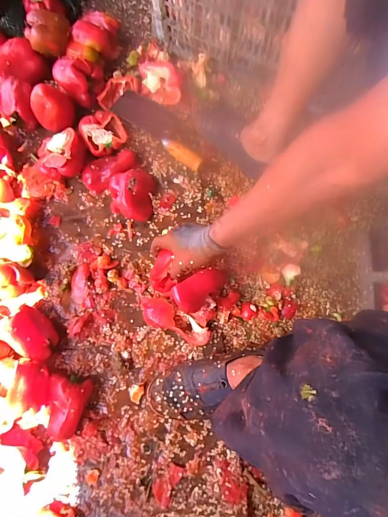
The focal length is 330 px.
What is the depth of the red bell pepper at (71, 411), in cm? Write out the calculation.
Opposite edges: (65, 377), (54, 441)
True size ≈ 10.8 cm
Size in the image = √((65 - 54)² + (441 - 377)²) = 65 px
Distance = focal length × true size / size in the image = 330 × 10.8 / 65 = 54.8 cm
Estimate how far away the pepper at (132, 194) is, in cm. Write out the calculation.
Opposite edges: (138, 167), (138, 221)
True size ≈ 10.7 cm
Size in the image = 221 - 167 = 54 px
Distance = focal length × true size / size in the image = 330 × 10.7 / 54 = 65.4 cm
